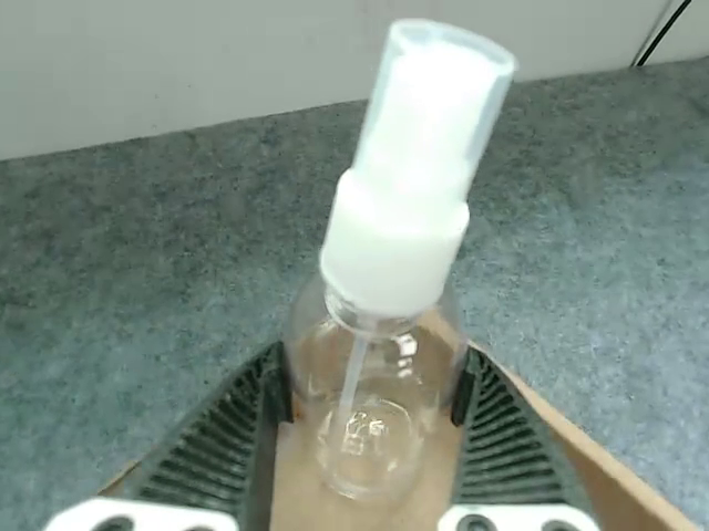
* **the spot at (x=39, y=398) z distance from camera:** 183 mm
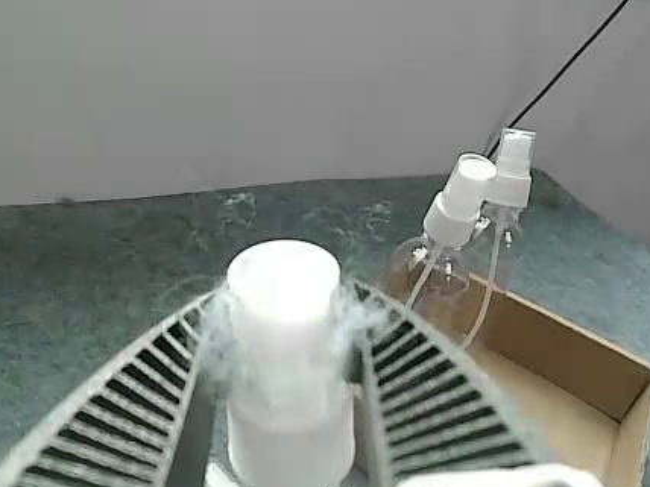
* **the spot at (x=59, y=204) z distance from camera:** 450 mm
